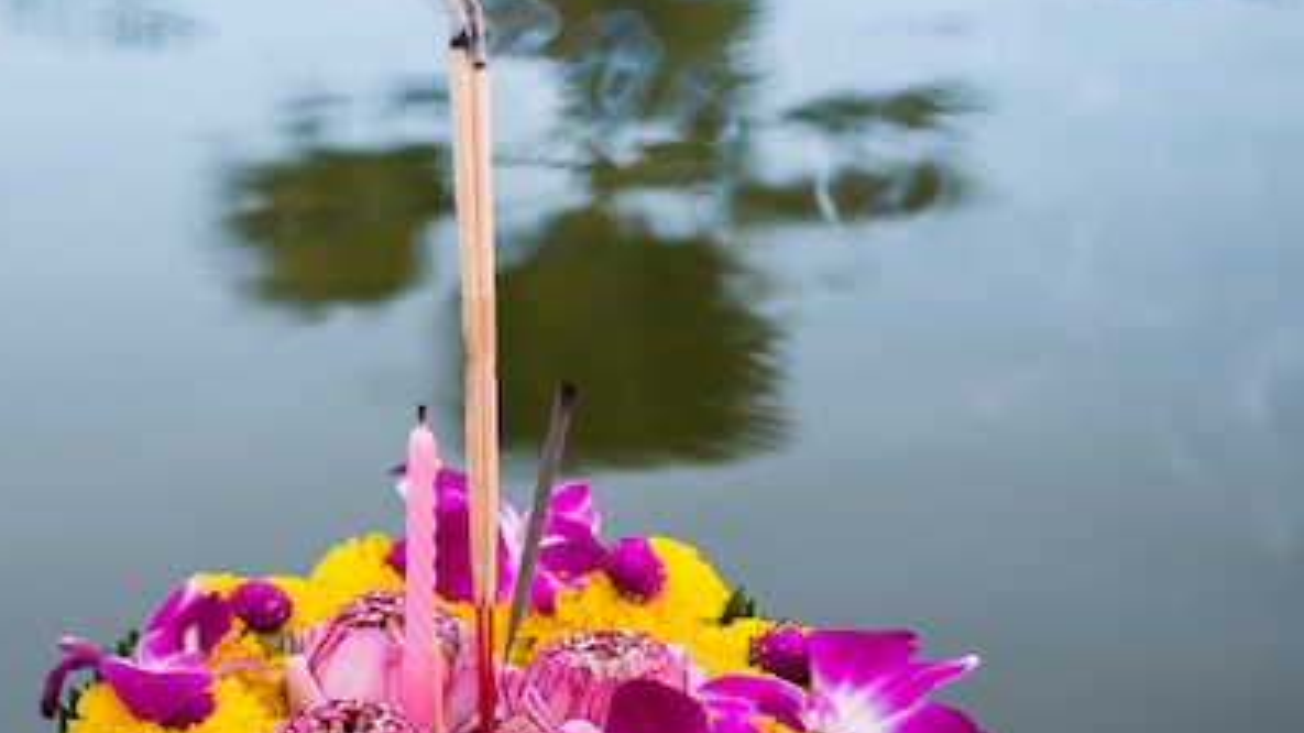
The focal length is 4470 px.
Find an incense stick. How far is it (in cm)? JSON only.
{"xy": [539, 506], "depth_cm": 105.2}
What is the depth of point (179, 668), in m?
1.109
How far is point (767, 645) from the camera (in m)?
1.116
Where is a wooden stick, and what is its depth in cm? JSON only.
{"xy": [480, 312], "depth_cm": 101.2}
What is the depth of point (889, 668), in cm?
109.9
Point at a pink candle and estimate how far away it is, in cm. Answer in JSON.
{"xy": [420, 582], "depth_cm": 106.0}
